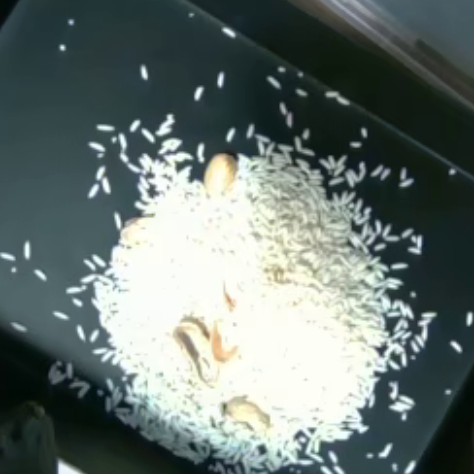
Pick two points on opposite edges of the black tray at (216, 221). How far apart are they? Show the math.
Real span ≈ 19.4 cm
Opposite edges: (70, 461), (332, 32)
Apparent span = sqrt((332 - 70)^2 + (461 - 32)^2) = 503 px
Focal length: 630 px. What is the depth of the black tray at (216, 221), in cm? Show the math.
Depth = focal length * real span / apparent span = 630 * 19.4 / 503 = 24.3 cm
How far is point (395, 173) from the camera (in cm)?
27.4
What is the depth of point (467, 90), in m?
0.274
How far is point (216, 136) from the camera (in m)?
0.269
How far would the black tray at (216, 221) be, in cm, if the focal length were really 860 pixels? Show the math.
Depth = focal length * real span / apparent span = 860 * 19.4 / 503 = 33.2 cm
